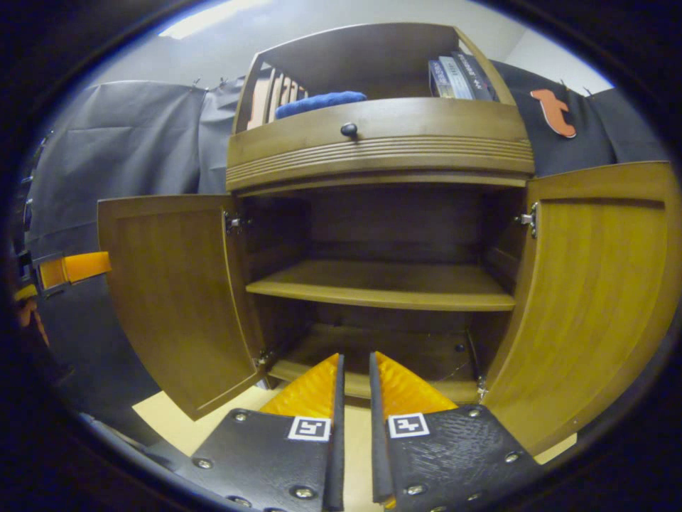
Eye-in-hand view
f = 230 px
Estimate the distance between the camera and the spot at (345, 200). [millimeters] Answer: Along the camera's viewing axis, the spot at (345, 200) is 637 mm out.
Looking at this photo, what's the depth of the spot at (286, 316), in millimeters? Answer: The distance between the lens and the spot at (286, 316) is 612 mm.
Is the gap between the camera and the spot at (398, 238) smaller than 400 mm? (Y/N) Answer: N
Please determine whether the spot at (369, 171) is closer to the camera than the spot at (477, 271). (Y/N) Answer: Y
Checking: how far is the spot at (494, 397) from my camera right now, in millimeters? Answer: The spot at (494, 397) is at a depth of 274 mm.
what is distance of the spot at (247, 281) to the camera
[millimeters] Answer: Measured from the camera, the spot at (247, 281) is 459 mm away.
